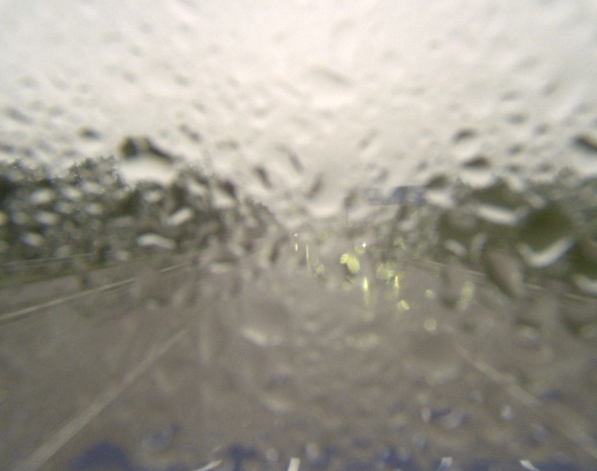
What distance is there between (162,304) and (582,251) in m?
10.4

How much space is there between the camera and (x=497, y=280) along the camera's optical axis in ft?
42.6

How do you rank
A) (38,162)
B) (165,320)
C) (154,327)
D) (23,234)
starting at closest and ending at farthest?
1. (154,327)
2. (165,320)
3. (23,234)
4. (38,162)

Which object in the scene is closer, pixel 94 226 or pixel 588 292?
pixel 588 292

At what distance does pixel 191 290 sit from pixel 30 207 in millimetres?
43395

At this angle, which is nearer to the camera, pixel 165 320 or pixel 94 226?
pixel 165 320

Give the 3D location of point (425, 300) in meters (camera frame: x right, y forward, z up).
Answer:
(2.76, 9.80, -1.43)

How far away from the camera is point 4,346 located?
683cm

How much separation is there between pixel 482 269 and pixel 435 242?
6.77 m

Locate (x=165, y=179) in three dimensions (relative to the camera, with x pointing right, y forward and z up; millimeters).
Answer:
(-15996, 53362, 6747)

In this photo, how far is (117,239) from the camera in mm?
32584

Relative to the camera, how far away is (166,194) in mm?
54896

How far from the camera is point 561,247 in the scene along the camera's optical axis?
11.8 metres

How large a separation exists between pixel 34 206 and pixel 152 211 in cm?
2031

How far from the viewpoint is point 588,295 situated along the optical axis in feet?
32.1

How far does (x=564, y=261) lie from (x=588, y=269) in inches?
47.0

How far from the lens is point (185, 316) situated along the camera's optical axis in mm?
8910

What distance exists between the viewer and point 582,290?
1036 cm

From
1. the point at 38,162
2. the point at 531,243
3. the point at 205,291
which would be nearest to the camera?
the point at 205,291

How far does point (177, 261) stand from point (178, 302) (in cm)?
1541

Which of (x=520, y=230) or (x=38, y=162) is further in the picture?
(x=38, y=162)

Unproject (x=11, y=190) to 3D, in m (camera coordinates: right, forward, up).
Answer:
(-30.52, 47.26, 4.78)

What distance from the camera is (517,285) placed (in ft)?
39.2
